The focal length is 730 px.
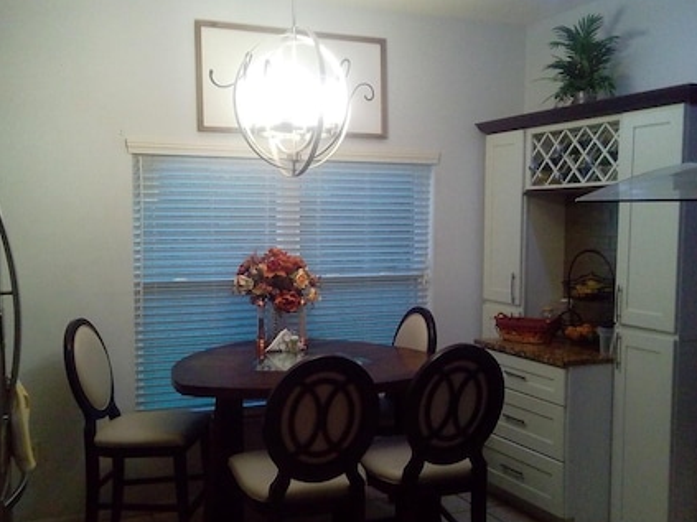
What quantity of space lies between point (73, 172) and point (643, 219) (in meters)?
2.58

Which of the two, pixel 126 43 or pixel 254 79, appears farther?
pixel 126 43

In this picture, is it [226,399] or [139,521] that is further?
[139,521]

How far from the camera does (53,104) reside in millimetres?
3377

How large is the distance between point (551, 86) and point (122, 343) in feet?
8.98

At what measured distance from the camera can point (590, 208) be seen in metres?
3.95

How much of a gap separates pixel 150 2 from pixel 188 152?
2.39 ft

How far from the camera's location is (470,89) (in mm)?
4243

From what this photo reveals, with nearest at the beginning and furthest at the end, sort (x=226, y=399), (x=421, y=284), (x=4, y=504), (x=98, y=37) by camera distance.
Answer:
(x=4, y=504) < (x=226, y=399) < (x=98, y=37) < (x=421, y=284)

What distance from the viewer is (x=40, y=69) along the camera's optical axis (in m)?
3.35

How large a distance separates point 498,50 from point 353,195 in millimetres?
1249

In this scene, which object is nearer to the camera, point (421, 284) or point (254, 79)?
point (254, 79)

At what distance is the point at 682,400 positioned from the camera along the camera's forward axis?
3093 mm

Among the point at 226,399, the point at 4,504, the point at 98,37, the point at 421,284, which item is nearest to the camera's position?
the point at 4,504

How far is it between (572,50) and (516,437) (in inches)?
76.5

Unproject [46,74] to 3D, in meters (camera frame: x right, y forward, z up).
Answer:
(-1.38, 3.36, 0.85)

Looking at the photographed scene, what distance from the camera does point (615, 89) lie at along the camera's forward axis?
378 centimetres

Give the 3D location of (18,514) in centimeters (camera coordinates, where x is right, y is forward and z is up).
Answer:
(-154, 339, -118)

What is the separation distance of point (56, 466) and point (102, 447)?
0.58m

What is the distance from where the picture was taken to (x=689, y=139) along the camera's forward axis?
3.04 meters

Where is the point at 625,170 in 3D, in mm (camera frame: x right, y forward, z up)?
(1235, 3303, 404)

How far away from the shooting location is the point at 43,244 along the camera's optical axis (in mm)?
3374

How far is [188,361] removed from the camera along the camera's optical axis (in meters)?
3.19
